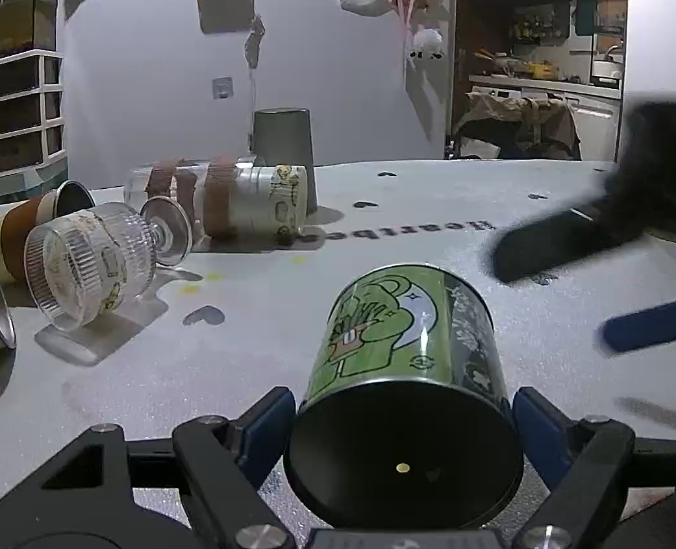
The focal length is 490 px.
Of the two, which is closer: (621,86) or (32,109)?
(32,109)

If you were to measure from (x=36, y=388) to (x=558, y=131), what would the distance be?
1.576 metres

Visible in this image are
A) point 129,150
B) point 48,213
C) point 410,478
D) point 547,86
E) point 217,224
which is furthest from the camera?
point 547,86

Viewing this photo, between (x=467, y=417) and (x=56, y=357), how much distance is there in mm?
269

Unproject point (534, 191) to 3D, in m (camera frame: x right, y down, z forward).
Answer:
(0.268, -0.116, 0.625)

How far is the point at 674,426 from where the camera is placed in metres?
0.193

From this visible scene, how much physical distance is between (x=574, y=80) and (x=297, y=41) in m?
2.255

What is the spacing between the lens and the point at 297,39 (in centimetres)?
123.2

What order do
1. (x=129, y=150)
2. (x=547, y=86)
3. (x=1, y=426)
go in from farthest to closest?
(x=547, y=86) > (x=129, y=150) > (x=1, y=426)

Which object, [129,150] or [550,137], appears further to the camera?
[550,137]

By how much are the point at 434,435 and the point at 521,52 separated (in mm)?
3850

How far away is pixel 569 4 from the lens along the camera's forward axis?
2.623 m

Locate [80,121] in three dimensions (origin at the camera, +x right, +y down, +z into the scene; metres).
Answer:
(-0.738, -0.426, 1.183)

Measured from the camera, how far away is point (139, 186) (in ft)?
1.419

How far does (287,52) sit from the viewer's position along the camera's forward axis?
1.241 metres

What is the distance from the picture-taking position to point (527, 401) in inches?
4.79

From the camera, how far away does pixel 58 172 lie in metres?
1.139

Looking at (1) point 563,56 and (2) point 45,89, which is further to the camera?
(1) point 563,56

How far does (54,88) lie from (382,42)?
0.916 metres

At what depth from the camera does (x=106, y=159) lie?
48.92 inches

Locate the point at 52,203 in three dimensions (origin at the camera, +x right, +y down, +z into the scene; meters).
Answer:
(-0.228, -0.056, 0.335)

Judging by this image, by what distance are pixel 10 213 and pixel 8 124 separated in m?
0.859

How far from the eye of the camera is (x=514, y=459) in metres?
0.109
